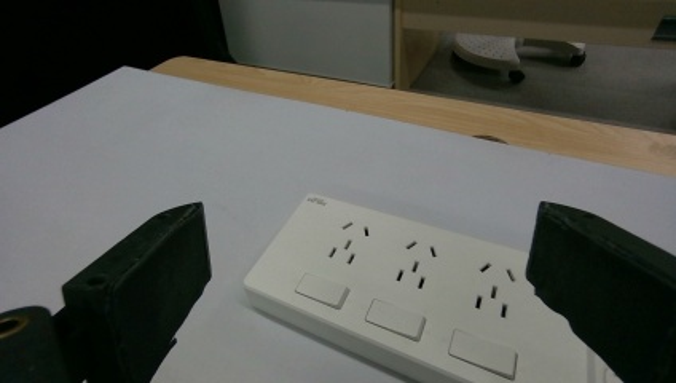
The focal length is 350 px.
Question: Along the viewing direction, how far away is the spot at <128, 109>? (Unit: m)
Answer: About 0.439 m from the camera.

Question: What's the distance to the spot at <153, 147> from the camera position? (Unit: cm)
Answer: The camera is 36.8 cm from the spot at <153, 147>.

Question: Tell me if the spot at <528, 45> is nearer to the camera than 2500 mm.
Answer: Yes.

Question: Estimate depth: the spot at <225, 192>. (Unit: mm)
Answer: 306 mm, roughly.

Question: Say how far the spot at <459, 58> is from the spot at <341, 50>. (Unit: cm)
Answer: 71.1 cm

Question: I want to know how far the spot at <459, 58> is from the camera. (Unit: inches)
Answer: Depth: 71.5 in.

